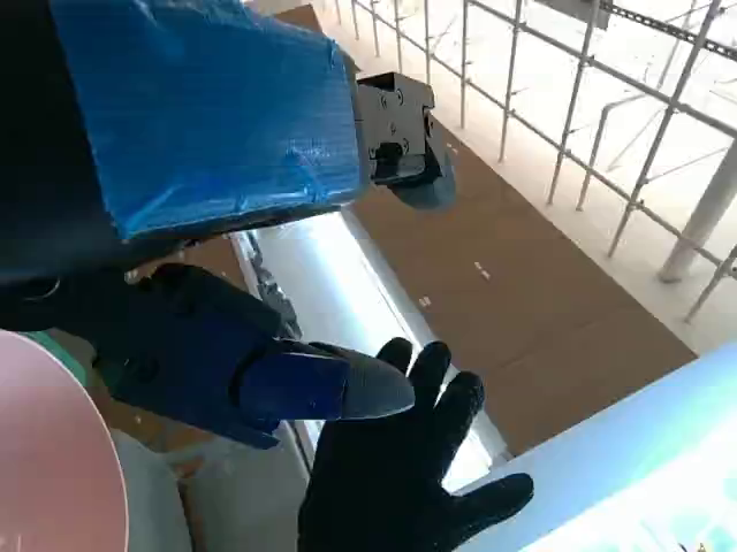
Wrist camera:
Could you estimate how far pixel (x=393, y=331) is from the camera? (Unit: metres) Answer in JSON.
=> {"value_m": 2.499}
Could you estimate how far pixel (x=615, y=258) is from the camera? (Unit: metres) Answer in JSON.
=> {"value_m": 2.638}
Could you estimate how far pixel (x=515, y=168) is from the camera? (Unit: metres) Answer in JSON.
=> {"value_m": 3.276}
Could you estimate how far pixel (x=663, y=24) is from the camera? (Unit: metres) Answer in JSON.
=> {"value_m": 2.089}
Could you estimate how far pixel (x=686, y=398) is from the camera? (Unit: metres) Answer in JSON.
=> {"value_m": 1.020}
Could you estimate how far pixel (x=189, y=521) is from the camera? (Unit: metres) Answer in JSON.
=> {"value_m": 1.575}
